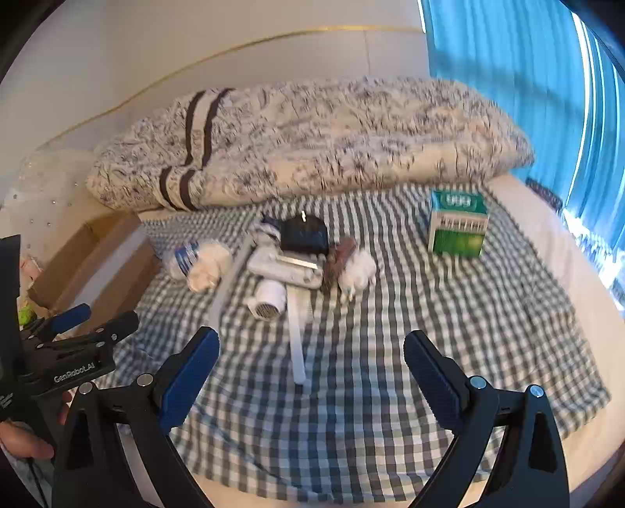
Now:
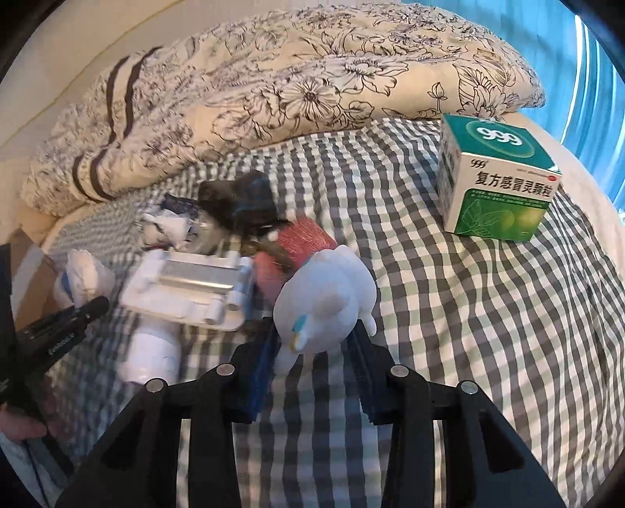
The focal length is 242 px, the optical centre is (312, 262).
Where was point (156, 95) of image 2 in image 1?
[233, 135]
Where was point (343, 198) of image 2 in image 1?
[376, 232]
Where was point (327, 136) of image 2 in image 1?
[367, 194]
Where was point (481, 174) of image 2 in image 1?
[442, 221]
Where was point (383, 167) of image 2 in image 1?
[399, 218]
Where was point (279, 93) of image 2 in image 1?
[339, 161]
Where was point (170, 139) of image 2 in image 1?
[258, 177]
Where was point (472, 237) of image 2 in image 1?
[442, 253]
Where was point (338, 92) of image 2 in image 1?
[376, 165]
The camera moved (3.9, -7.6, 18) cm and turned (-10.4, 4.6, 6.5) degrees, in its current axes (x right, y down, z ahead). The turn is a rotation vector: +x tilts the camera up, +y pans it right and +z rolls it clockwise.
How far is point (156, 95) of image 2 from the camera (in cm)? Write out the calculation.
In image 1: (233, 135)
Lens distortion: too large to triangulate
Depth: about 43.9 cm
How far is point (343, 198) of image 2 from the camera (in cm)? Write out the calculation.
In image 1: (376, 232)
Lens distortion: small
Without the rotation = (376, 232) rotated by (10.4, -4.6, -6.5) degrees = (351, 181)
Shift in y = 181 - 198 = -17 px
Pixels from centre = 181 - 262 = -81 px
Depth = (focal length * move down - pixels from centre * move ahead) / shift = (242 * (-7.6) - (-81) * 18) / (-17) = (-1839.2 - (-1458)) / (-17) = -381.2 / (-17) = 22.4 cm
